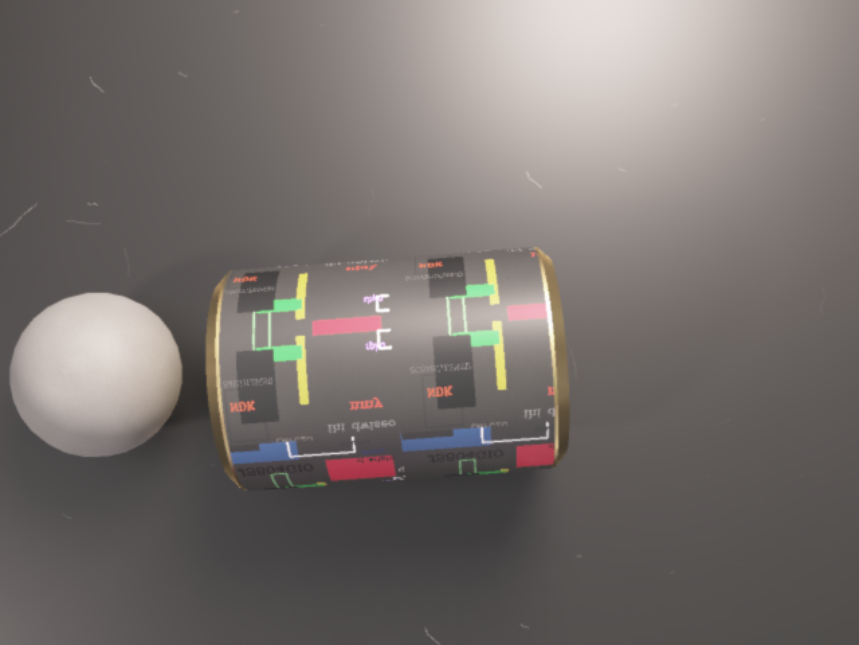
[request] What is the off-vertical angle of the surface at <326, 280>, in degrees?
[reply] 41°
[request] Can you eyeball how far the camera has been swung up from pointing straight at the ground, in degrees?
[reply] 6°
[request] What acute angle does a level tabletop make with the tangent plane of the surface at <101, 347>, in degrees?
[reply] 24°
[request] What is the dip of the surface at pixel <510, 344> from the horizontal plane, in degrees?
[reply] 2°
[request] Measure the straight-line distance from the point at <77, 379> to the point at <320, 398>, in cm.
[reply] 8.2 centimeters
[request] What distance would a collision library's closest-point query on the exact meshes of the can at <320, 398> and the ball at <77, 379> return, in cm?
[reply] 1.9 centimeters
